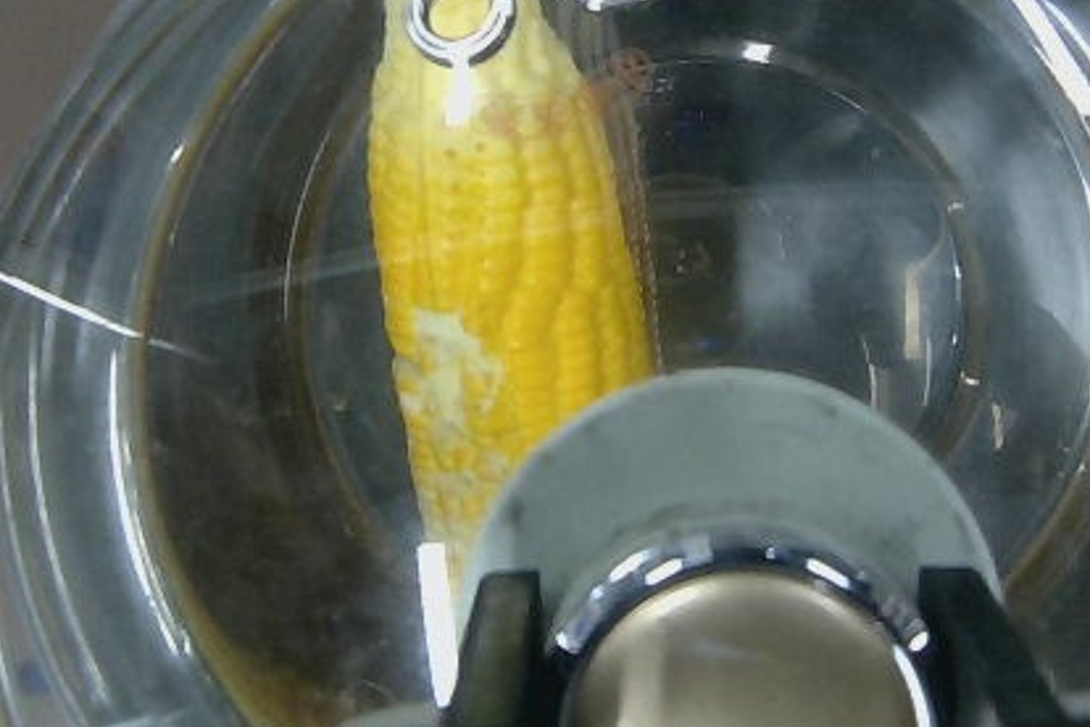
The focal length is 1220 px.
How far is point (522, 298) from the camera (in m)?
0.209
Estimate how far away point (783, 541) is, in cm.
13.9
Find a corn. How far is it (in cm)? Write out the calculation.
Location: (493, 201)
Endpoints: (375, 238), (616, 195)
Size in pixels = √((616 − 375)² + (238 − 195)²) = 245 px
Physical size ≈ 4.2 cm
Distance = focal length × physical size ÷ size in pixels = 1220 × 4.2 ÷ 245 = 20.9 cm
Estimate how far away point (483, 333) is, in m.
0.210
